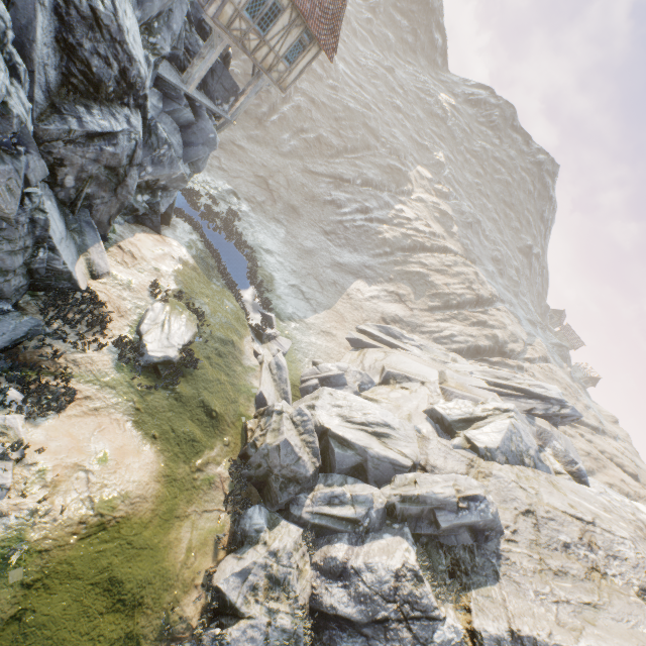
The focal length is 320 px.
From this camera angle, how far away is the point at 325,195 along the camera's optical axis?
37875mm

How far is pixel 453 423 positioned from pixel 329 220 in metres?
26.1

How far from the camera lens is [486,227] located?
69.3 metres

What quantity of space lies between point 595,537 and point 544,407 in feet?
35.2

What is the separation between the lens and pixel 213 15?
13.1 metres

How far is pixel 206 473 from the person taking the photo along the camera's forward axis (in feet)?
37.7

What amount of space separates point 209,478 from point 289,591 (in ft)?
14.2

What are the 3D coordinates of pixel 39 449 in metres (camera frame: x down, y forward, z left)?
(2.88, 7.34, 6.44)

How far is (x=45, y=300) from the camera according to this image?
9.11 meters

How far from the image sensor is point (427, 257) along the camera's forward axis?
143ft

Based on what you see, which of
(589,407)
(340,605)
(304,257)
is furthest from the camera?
(589,407)

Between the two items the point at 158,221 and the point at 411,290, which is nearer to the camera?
the point at 158,221

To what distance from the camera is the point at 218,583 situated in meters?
9.46

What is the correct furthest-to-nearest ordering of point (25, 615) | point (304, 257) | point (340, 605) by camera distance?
1. point (304, 257)
2. point (340, 605)
3. point (25, 615)

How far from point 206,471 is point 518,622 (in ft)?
35.8

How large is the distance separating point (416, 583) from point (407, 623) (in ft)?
3.45

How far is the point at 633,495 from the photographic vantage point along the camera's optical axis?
95.7 feet

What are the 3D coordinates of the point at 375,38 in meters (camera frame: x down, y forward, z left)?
(-66.42, 75.50, -12.39)

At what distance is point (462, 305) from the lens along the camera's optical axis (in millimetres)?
41875

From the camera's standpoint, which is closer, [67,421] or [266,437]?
[67,421]

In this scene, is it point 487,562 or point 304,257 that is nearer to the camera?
point 487,562

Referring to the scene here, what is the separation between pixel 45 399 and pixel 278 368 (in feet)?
37.5

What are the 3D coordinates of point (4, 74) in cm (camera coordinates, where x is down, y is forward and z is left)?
(-428, 556, 548)
